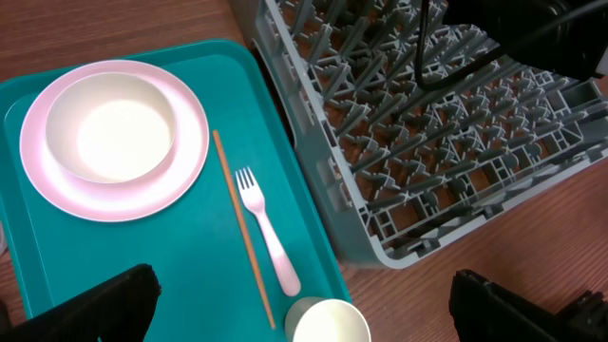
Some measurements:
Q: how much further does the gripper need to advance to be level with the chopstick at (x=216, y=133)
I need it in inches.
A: In the pointing direction, the distance still to close between the jaws and the chopstick at (x=216, y=133) is 11.4 inches.
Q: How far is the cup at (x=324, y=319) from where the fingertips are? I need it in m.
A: The distance from the fingertips to the cup at (x=324, y=319) is 0.218 meters.
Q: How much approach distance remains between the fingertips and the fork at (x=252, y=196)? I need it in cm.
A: Projected onto the approach axis, the distance from the fingertips to the fork at (x=252, y=196) comes to 24.9 centimeters.
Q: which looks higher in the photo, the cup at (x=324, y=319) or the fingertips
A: In the photo, the fingertips appear higher than the cup at (x=324, y=319).
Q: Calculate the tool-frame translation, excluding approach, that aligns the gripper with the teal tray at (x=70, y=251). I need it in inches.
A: The alignment correction needed for the teal tray at (x=70, y=251) in the gripper's frame is 9.6 inches left and 5.6 inches down.
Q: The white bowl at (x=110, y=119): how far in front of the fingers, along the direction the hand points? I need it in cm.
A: Along the tool axis, the white bowl at (x=110, y=119) sits beyond the tool tip by 27.0 centimeters.
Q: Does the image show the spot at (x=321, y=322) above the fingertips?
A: No.
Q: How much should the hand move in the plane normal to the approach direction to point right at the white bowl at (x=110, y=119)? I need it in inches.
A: The alignment correction needed for the white bowl at (x=110, y=119) in the gripper's own frame is 8.8 inches left and 1.1 inches down.
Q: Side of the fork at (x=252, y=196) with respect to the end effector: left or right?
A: To reach the fork at (x=252, y=196), the hand has to go left.
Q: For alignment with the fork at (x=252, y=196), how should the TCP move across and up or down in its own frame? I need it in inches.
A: To center the fork at (x=252, y=196) on the tool axis, the gripper moves 2.5 inches left and 4.6 inches down.
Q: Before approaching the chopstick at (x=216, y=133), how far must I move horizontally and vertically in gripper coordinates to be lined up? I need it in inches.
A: Aligning the claw with the chopstick at (x=216, y=133) in the end effector's frame takes 4.3 inches left and 2.0 inches down.
